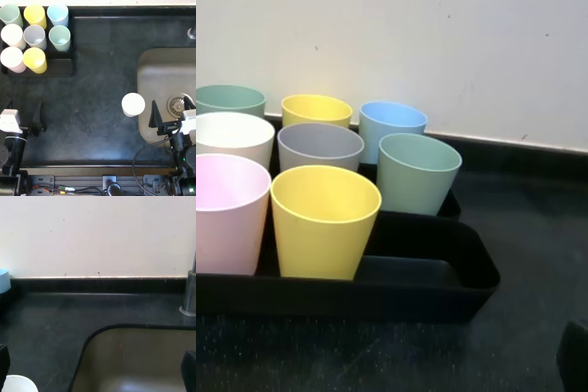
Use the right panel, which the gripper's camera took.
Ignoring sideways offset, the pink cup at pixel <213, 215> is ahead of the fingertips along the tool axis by 13.2 centimeters.
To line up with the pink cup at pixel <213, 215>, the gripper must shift left.
